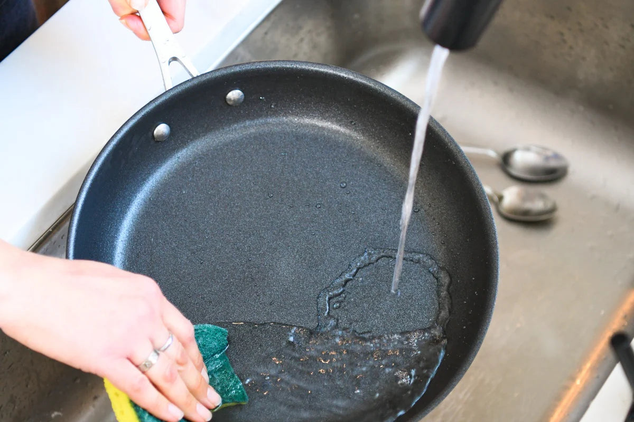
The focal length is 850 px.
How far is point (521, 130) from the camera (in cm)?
71.3
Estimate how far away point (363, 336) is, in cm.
52.0
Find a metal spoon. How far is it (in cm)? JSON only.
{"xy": [527, 161], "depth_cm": 69.4}
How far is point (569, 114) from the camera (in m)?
0.70
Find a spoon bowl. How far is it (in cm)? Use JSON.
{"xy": [522, 203], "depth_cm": 67.7}
